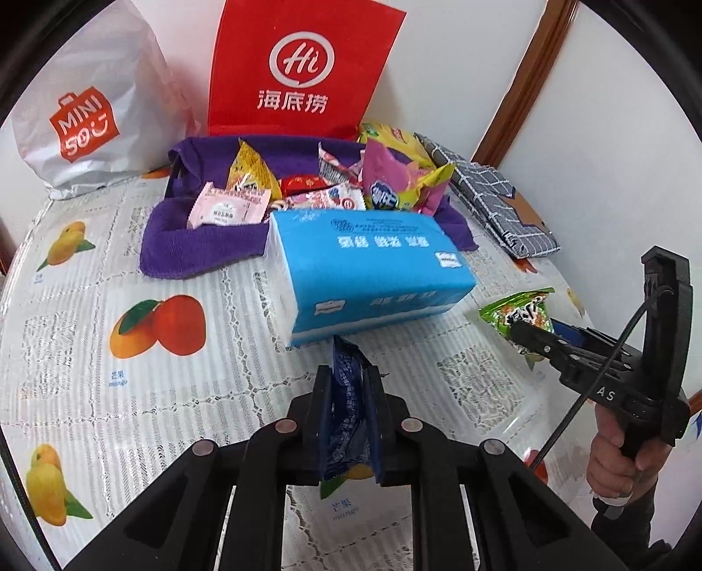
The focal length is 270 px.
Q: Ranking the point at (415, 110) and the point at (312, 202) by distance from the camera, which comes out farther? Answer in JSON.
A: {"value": "point at (415, 110)"}
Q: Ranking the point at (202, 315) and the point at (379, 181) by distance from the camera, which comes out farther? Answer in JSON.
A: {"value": "point at (379, 181)"}
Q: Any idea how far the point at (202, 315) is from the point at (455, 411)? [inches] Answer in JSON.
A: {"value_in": 8.3}
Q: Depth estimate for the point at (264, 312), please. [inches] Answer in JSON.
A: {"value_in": 7.8}
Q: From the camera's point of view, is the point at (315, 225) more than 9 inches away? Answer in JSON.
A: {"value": false}
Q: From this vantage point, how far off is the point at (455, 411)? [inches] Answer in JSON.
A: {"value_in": 7.6}
